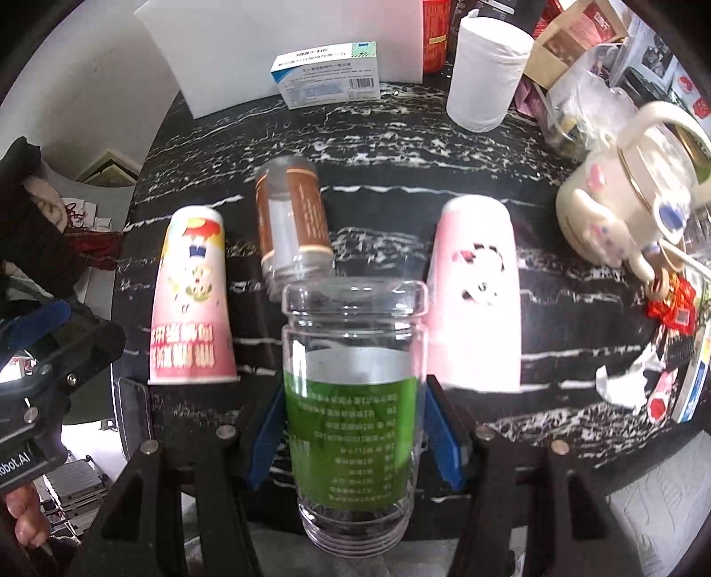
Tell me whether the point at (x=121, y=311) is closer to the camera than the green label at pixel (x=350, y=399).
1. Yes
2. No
2
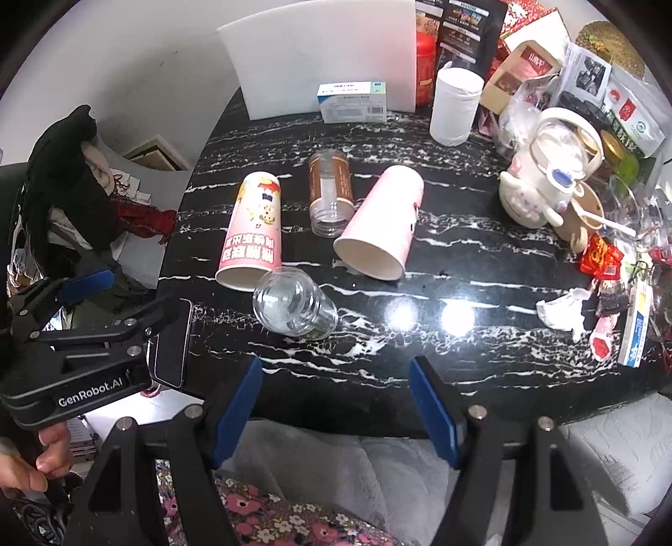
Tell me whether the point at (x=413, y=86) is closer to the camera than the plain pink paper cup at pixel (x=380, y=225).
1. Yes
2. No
2
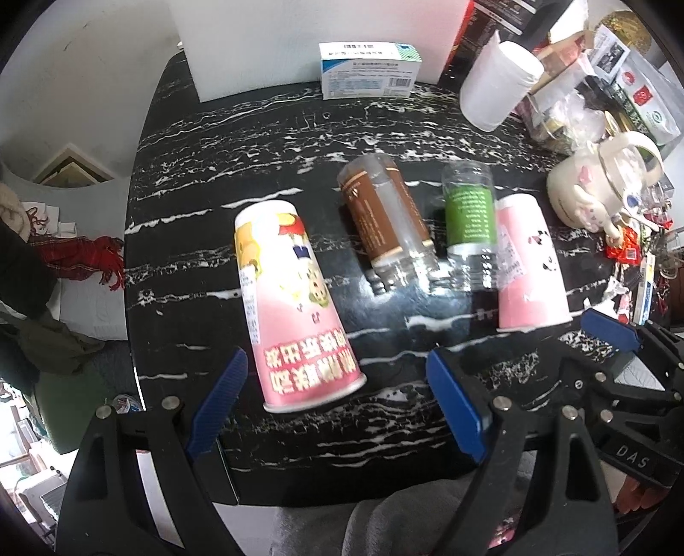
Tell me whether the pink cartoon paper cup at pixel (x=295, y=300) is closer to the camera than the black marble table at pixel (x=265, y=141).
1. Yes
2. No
1
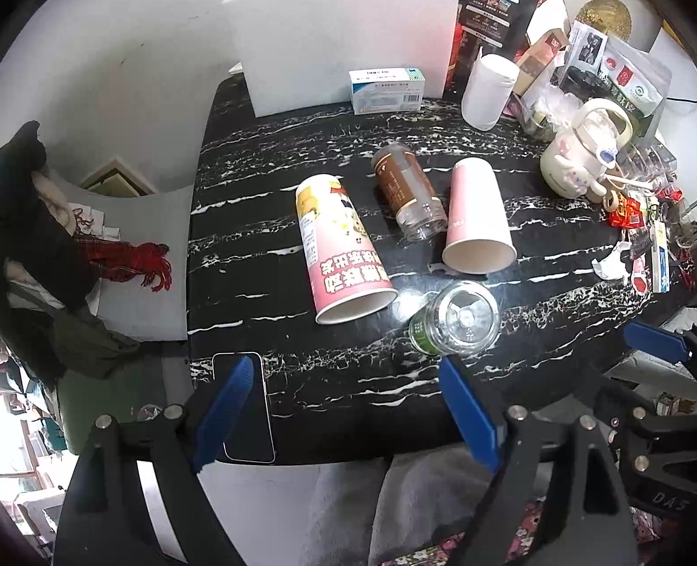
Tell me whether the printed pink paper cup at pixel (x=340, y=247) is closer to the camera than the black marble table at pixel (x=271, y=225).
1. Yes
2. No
1
